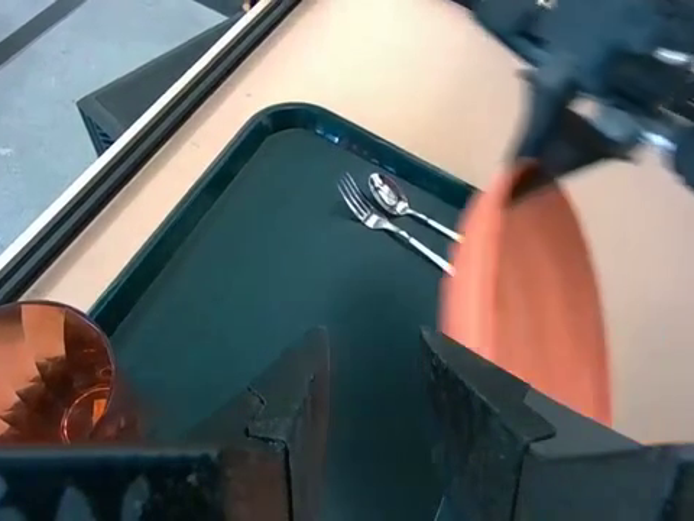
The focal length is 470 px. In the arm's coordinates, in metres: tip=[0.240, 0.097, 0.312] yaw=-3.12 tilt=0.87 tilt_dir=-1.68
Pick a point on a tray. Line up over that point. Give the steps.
Tray: at (260, 267)
Where the gripper would land: (285, 474)
Error right in the picture ~ -0.034 m
Error up in the picture ~ 0.194 m
Picture right, in the arm's axes = (cos(yaw), sin(yaw)) = (cos(-3.12), sin(-3.12)) = (-1.000, -0.022)
Picture up, in the arm's axes = (-sin(yaw), cos(yaw)) = (0.022, -1.000)
Move = error right * picture right + error up * picture up = -0.034 * (-1.000, -0.022) + 0.194 * (0.022, -1.000) = (0.038, -0.193) m
New position = tip + move = (0.240, 0.097) + (0.038, -0.193) = (0.278, -0.096) m
Length of the move = sqrt(0.038**2 + (-0.193)**2) = 0.197 m
Lined up before the move (within 0.02 m)? 0.197 >= 0.02, so no
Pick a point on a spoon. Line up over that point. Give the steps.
Spoon: at (389, 196)
Where the gripper would land: (285, 474)
Error right in the picture ~ 0.098 m
Error up in the picture ~ 0.277 m
Picture right, in the arm's axes = (cos(yaw), sin(yaw)) = (cos(-3.12), sin(-3.12)) = (-1.000, -0.022)
Picture up, in the arm's axes = (-sin(yaw), cos(yaw)) = (0.022, -1.000)
Move = error right * picture right + error up * picture up = 0.098 * (-1.000, -0.022) + 0.277 * (0.022, -1.000) = (-0.092, -0.279) m
New position = tip + move = (0.240, 0.097) + (-0.092, -0.279) = (0.148, -0.182) m
Length of the move = sqrt((-0.092)**2 + (-0.279)**2) = 0.294 m
Lined up before the move (within 0.02 m)? 0.294 >= 0.02, so no
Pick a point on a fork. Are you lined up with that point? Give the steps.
Fork: at (366, 214)
Where the gripper would land: (285, 474)
Error right in the picture ~ 0.074 m
Error up in the picture ~ 0.255 m
Picture right, in the arm's axes = (cos(yaw), sin(yaw)) = (cos(-3.12), sin(-3.12)) = (-1.000, -0.022)
Picture up, in the arm's axes = (-sin(yaw), cos(yaw)) = (0.022, -1.000)
Move = error right * picture right + error up * picture up = 0.074 * (-1.000, -0.022) + 0.255 * (0.022, -1.000) = (-0.068, -0.257) m
New position = tip + move = (0.240, 0.097) + (-0.068, -0.257) = (0.172, -0.160) m
Length of the move = sqrt((-0.068)**2 + (-0.257)**2) = 0.266 m
Lined up (within 0.02 m)? 0.266 >= 0.02, so no
